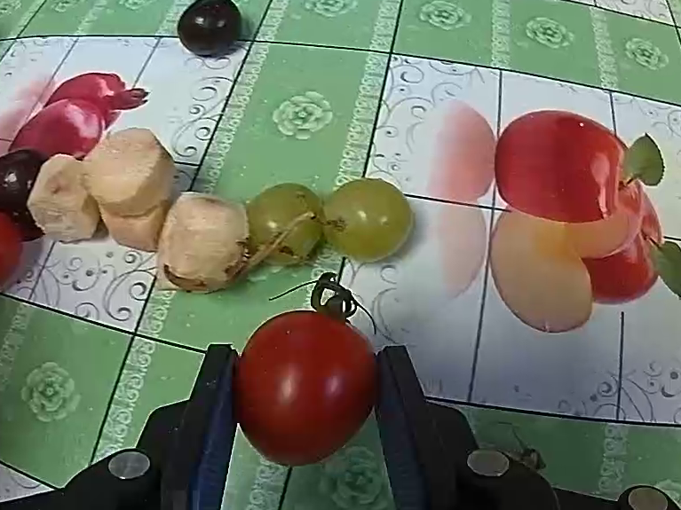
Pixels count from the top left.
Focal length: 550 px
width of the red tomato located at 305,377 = 29 mm
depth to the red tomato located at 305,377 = 104 mm
